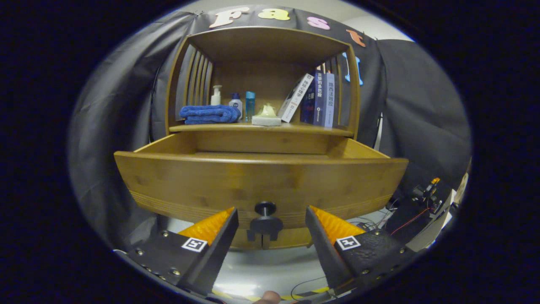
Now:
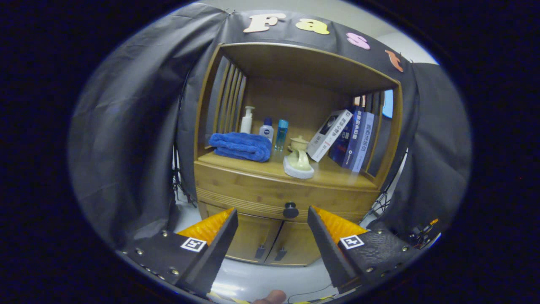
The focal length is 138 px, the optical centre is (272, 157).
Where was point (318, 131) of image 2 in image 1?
[285, 99]
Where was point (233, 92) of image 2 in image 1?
[200, 74]
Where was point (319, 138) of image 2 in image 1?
[287, 102]
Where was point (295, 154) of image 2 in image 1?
[261, 110]
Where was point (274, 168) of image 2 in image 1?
[243, 124]
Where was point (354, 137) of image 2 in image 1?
[319, 95]
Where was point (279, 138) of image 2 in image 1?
[248, 108]
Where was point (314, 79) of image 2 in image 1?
[273, 54]
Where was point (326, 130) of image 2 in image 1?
[292, 94]
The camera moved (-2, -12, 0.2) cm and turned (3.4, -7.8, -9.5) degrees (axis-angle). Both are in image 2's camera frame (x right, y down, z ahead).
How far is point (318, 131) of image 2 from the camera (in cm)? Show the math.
Same point in image 1: (285, 99)
Lens distortion: too large to triangulate
Estimated depth ≈ 61.2 cm
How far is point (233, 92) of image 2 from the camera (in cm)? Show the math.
Same point in image 1: (200, 74)
Lens distortion: too large to triangulate
Estimated depth ≈ 46.1 cm
